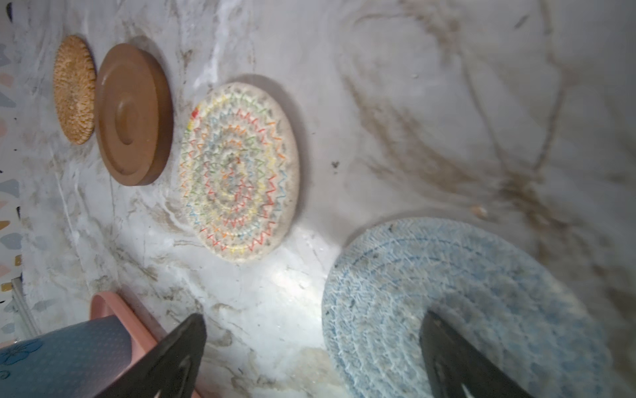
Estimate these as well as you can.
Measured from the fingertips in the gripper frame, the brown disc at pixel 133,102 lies 150 mm left, 69 mm up and 142 mm forward.
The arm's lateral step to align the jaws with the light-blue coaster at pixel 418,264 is 46 mm right.
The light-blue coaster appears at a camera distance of 95 mm.
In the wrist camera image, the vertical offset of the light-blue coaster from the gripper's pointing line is 21 mm up.
